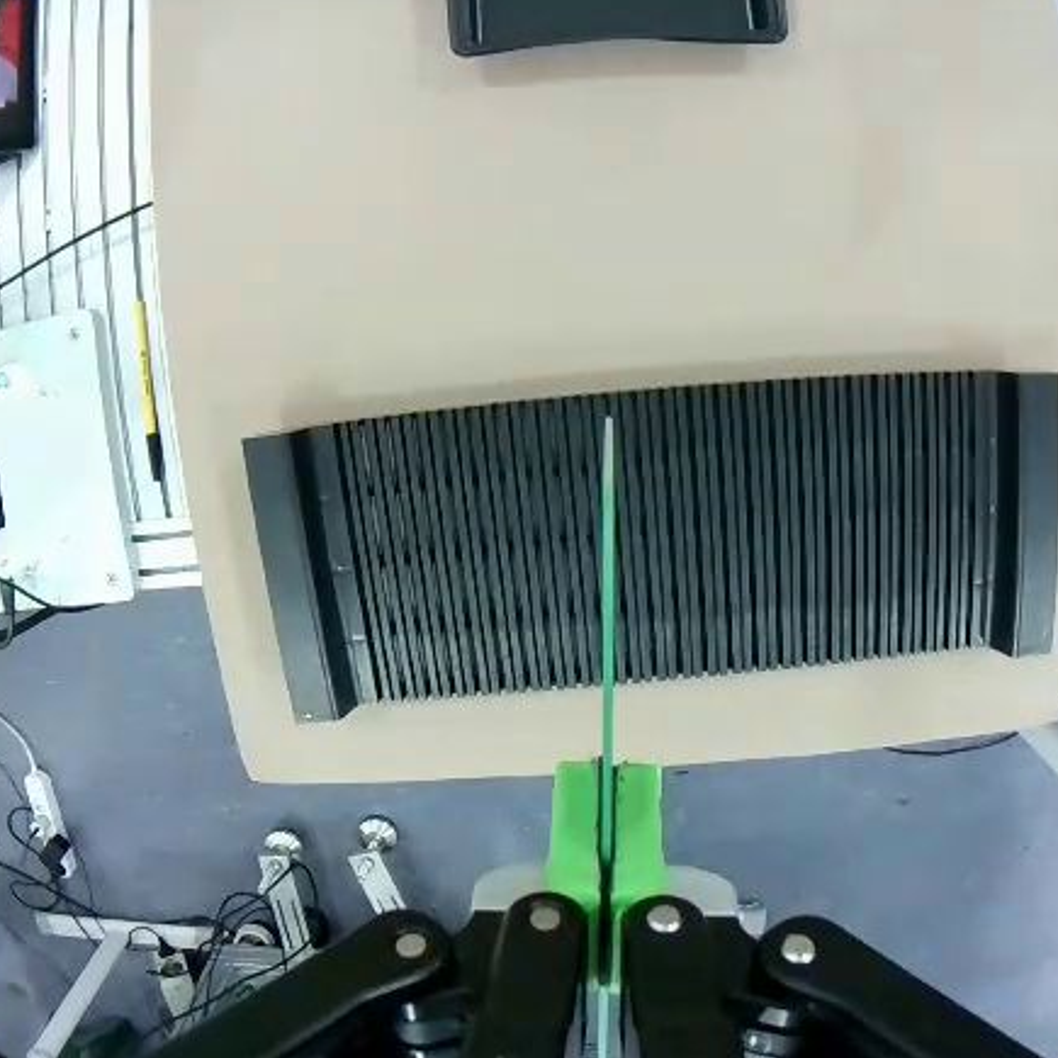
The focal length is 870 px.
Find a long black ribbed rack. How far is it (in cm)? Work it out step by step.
Pixel: (835, 543)
Endpoints: (648, 390), (675, 676)
Apparent size = √((675 - 648)² + (676 - 390)²) = 287 px
Actual size ≈ 17.5 cm
Distance from the camera = focal length × actual size / apparent size = 870 × 17.5 / 287 = 53.0 cm
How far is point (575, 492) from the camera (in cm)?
50.4
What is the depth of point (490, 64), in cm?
45.2
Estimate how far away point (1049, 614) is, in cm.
49.8
